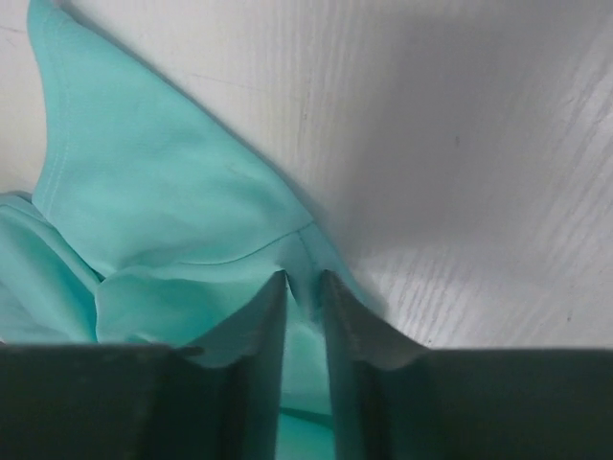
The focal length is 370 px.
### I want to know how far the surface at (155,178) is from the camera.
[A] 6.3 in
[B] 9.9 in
A

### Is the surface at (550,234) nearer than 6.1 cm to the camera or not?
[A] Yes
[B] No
B

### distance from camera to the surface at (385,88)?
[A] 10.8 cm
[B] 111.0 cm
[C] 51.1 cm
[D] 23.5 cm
A

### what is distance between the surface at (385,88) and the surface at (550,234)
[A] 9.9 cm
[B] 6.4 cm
B

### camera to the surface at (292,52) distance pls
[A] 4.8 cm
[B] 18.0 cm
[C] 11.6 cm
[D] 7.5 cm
C

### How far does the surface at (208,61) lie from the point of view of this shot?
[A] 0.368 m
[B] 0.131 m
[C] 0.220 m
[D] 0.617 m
B

